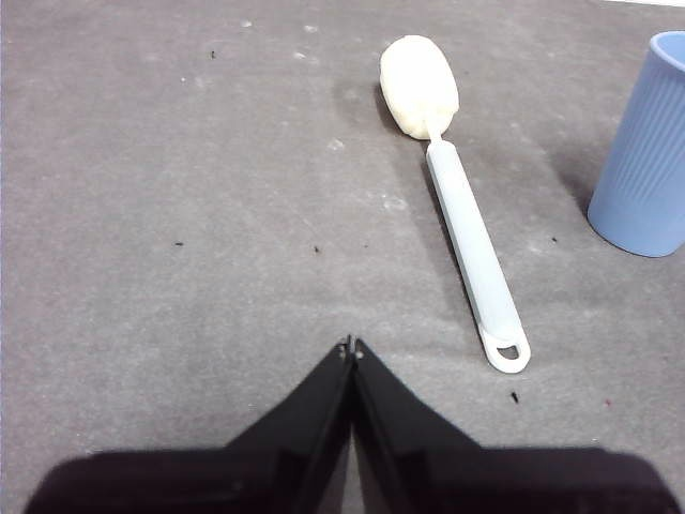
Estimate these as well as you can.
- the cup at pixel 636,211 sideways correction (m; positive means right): 0.159
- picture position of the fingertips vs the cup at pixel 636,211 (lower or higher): lower
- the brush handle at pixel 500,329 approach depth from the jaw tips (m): 0.088
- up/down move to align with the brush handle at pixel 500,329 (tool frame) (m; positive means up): -0.040
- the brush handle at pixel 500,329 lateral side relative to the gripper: right
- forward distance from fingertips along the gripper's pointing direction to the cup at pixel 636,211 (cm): 14.9
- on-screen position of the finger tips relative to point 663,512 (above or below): above
